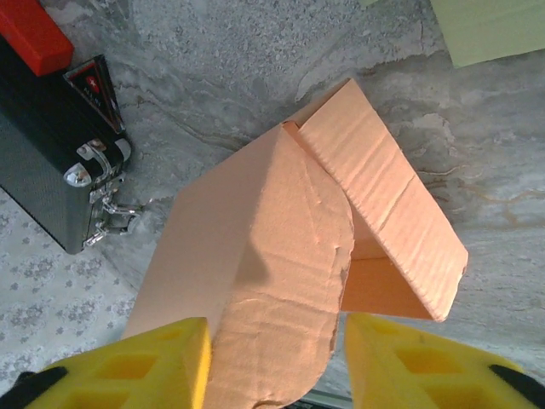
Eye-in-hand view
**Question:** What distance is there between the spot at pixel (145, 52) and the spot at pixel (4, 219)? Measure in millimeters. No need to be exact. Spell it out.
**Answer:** Six hundred ten millimetres.

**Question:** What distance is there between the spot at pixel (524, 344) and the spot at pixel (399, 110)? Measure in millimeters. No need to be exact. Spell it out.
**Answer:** One hundred fifty-eight millimetres.

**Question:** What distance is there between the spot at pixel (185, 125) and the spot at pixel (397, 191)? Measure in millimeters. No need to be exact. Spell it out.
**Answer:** One hundred seventy-three millimetres.

